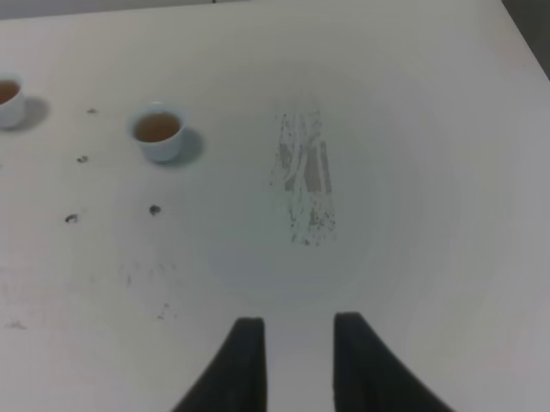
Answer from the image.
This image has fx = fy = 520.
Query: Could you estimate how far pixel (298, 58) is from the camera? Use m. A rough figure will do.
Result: approximately 0.60 m
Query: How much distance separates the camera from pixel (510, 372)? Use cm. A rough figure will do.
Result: approximately 11 cm
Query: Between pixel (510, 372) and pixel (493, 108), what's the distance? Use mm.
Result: approximately 479 mm
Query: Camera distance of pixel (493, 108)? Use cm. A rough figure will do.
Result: approximately 53 cm
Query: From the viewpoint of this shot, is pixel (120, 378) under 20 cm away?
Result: no
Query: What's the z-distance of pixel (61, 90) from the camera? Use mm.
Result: approximately 586 mm
